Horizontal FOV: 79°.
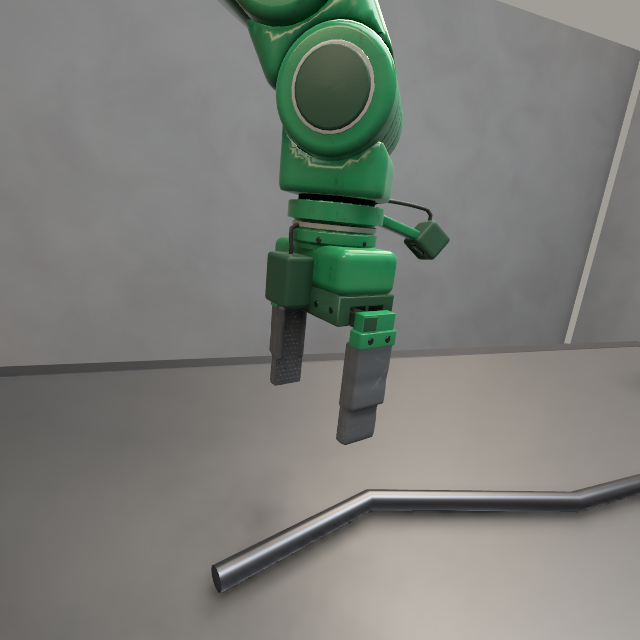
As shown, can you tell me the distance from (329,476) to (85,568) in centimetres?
19.0

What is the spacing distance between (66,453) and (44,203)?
1.733m

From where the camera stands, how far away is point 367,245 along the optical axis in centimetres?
26.6

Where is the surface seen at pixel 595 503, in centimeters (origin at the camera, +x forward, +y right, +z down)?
(33.2, 23.8, 15.9)

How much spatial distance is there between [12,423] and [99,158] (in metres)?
1.654

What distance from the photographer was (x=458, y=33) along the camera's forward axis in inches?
80.41

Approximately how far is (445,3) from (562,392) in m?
2.246

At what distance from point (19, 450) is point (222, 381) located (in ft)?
0.738

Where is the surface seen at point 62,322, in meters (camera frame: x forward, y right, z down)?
(1.802, -1.209, 0.012)

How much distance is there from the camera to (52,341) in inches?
71.25

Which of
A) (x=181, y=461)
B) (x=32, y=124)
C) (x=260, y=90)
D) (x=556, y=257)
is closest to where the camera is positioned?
(x=181, y=461)

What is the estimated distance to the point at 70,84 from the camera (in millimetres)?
1572

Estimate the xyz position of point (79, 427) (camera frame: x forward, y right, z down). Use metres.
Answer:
(0.389, -0.244, 0.109)

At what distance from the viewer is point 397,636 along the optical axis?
220 millimetres

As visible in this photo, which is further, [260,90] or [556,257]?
[556,257]

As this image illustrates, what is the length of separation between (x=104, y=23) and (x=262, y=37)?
187.5cm

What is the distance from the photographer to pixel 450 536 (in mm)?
294

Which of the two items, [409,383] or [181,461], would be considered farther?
[409,383]

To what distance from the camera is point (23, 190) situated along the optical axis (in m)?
1.617

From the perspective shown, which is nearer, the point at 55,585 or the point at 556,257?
the point at 55,585

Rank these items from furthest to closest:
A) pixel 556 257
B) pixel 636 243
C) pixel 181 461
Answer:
pixel 556 257 → pixel 636 243 → pixel 181 461

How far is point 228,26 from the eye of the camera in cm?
169.6

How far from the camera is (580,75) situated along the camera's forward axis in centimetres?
236.5
